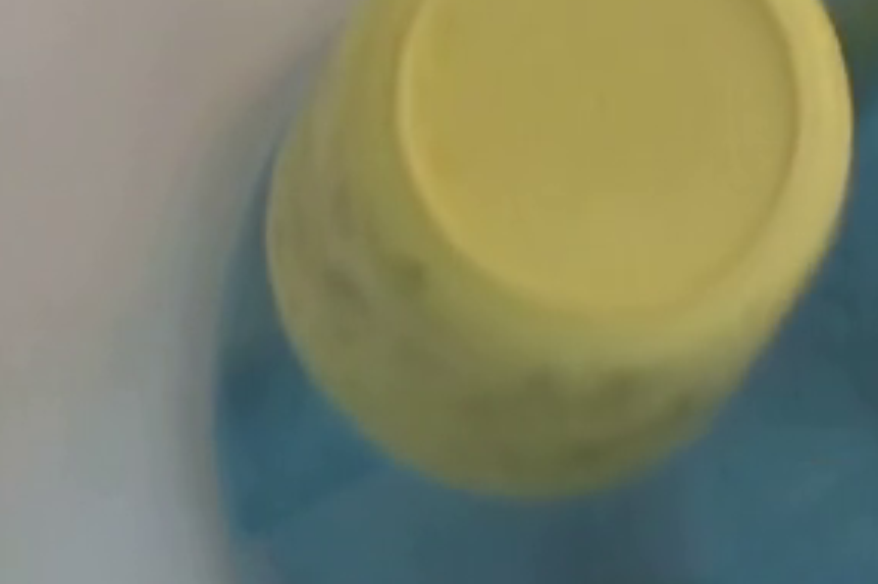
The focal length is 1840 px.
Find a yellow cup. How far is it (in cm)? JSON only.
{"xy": [555, 197], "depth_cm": 20.3}
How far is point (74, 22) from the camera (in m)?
0.364
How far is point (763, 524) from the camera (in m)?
0.348
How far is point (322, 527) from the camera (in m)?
0.345
